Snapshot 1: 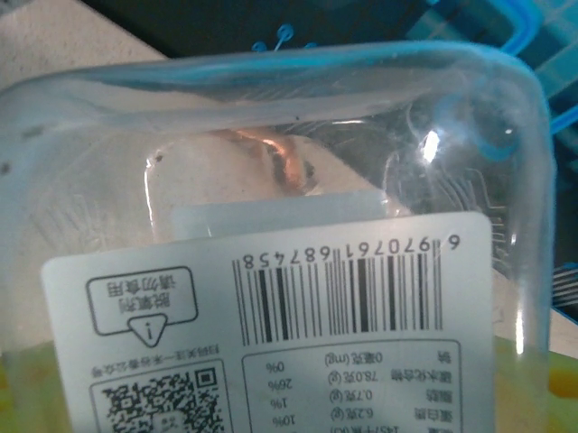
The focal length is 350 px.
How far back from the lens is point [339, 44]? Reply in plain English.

Close to 0.413 metres.

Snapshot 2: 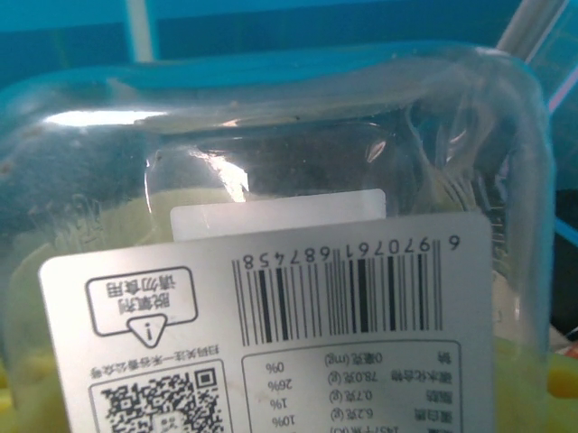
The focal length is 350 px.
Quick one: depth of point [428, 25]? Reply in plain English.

It's about 0.358 metres away.

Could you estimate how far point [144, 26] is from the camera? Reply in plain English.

Somewhere near 0.197 metres.

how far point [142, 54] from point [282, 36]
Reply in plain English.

It's about 0.104 metres.

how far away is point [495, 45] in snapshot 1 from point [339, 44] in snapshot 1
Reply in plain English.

roughly 0.167 metres

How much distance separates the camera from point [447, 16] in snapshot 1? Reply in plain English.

Looks like 0.360 metres.

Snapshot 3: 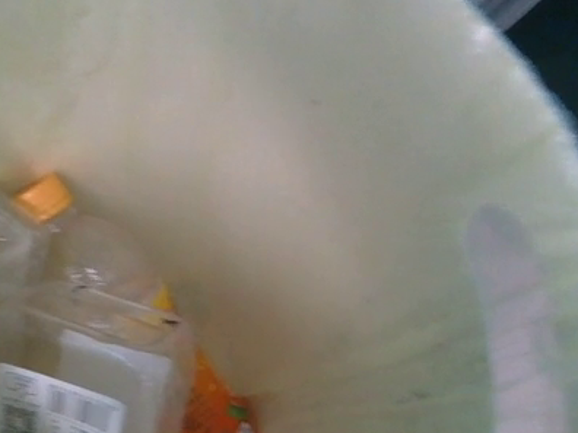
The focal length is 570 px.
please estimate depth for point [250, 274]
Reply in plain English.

Approximately 0.309 metres.

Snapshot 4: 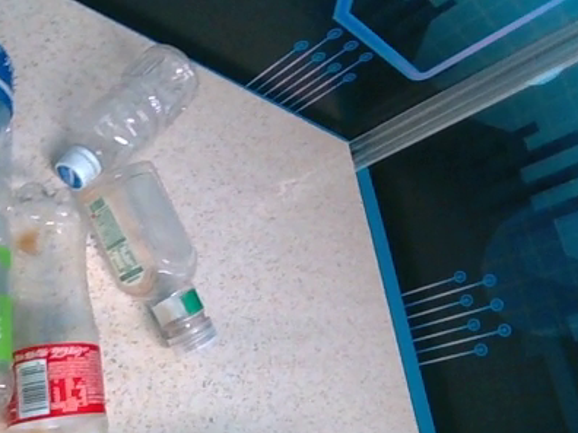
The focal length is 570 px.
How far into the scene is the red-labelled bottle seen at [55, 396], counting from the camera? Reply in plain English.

It's about 0.325 metres away.

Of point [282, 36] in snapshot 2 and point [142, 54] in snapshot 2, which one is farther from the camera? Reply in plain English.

Point [282, 36] in snapshot 2 is more distant.

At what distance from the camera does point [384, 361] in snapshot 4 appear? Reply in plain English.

Around 0.773 metres.

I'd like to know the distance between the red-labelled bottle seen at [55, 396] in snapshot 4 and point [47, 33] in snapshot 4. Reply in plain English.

It's about 0.346 metres.

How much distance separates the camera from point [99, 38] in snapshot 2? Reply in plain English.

Looks like 0.188 metres.

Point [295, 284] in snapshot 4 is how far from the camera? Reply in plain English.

Approximately 0.675 metres.

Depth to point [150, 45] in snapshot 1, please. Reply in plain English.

About 0.479 metres from the camera.

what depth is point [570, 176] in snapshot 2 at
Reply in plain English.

The depth is 0.501 metres.

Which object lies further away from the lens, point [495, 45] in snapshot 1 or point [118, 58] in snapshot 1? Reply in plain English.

I'd go with point [118, 58] in snapshot 1.

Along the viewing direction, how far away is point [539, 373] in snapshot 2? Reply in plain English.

I'd estimate 0.068 metres.

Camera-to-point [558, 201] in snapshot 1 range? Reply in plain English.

Looks like 0.498 metres.

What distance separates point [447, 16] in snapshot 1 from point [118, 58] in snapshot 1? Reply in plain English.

Estimated: 0.390 metres.

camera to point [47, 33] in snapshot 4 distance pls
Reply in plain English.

I'd say 0.517 metres.

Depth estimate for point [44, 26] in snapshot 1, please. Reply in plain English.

About 0.413 metres from the camera.

